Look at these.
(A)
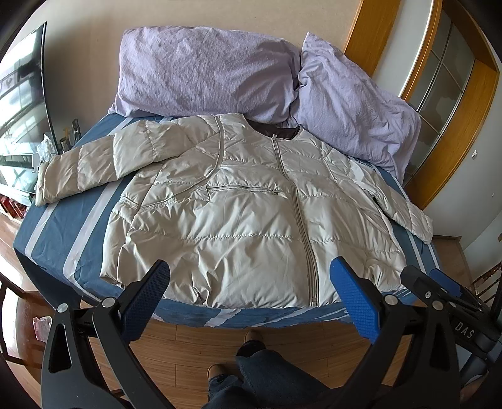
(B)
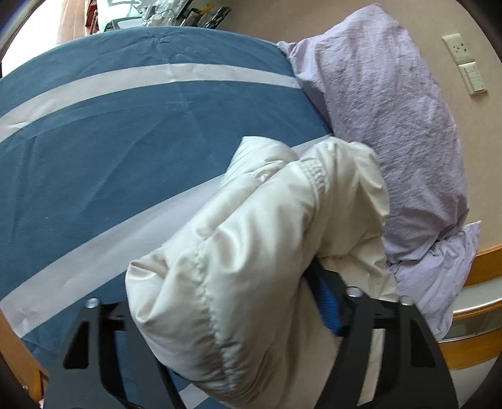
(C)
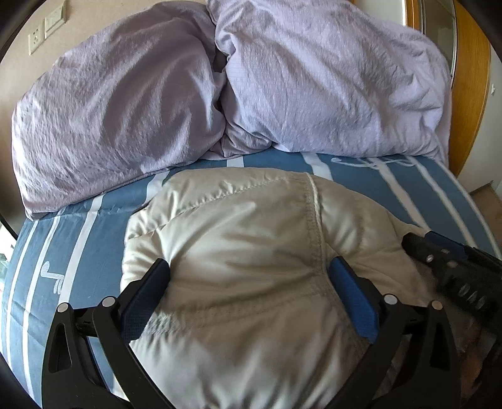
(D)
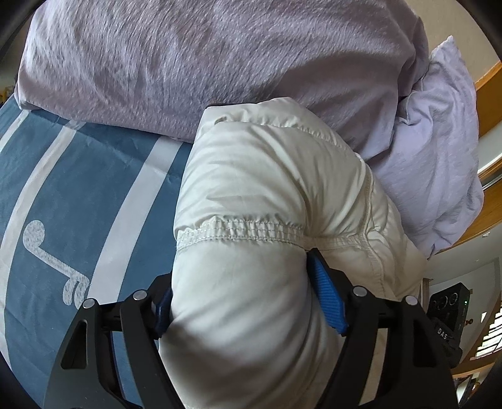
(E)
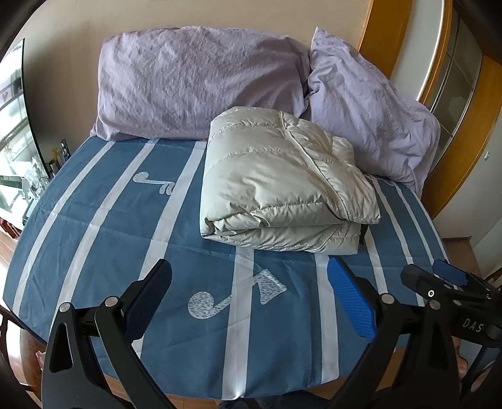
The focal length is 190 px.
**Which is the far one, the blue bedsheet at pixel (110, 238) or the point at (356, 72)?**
the point at (356, 72)

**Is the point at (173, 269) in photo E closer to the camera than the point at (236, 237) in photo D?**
nope

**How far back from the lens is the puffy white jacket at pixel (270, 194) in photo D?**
9.8 cm

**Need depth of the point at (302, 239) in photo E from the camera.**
27.4 cm

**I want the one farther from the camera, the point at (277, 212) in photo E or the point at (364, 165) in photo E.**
the point at (364, 165) in photo E

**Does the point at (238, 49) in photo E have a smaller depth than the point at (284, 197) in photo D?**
nope

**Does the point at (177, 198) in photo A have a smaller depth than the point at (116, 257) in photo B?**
nope

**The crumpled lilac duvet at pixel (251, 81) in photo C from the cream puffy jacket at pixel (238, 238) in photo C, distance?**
23.0 cm

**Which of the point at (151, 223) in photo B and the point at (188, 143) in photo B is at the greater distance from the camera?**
the point at (188, 143) in photo B

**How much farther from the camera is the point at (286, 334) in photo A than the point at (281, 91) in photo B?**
60.5 cm

